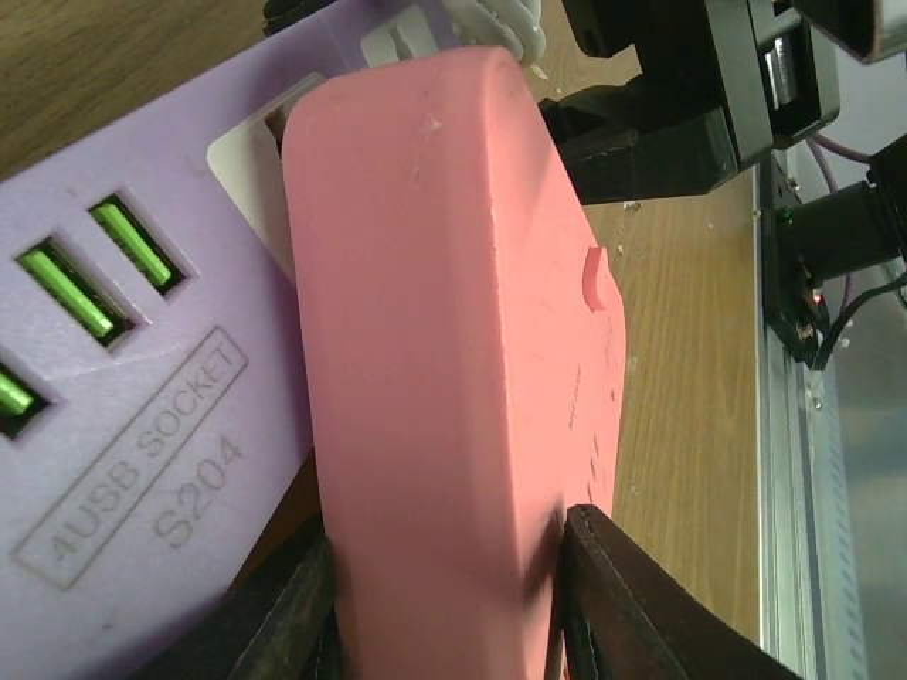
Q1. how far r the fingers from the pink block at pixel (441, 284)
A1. The separation between the fingertips and the pink block at pixel (441, 284) measures 4.9 centimeters.

